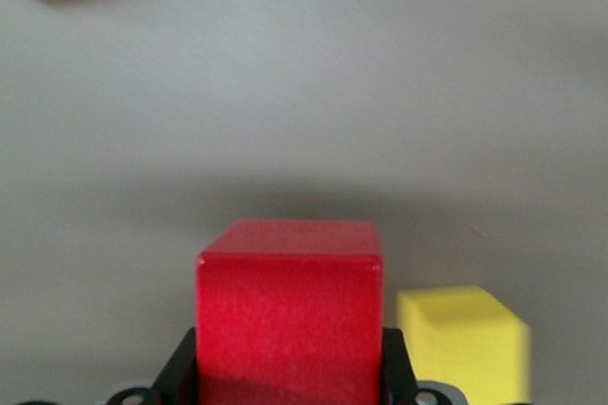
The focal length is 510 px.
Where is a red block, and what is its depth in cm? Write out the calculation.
Position in the image: (287, 288)
Endpoints: (196, 328), (381, 328)
Size in pixels = 381 - 196 = 185 px
Real size ≈ 4.9 cm
Distance = focal length · real size / size in pixels = 510 · 4.9 / 185 = 13.5 cm
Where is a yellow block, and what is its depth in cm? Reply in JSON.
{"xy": [467, 342], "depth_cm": 24.1}
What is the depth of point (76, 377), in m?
0.277
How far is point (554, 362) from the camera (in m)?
0.307
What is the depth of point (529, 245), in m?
0.295
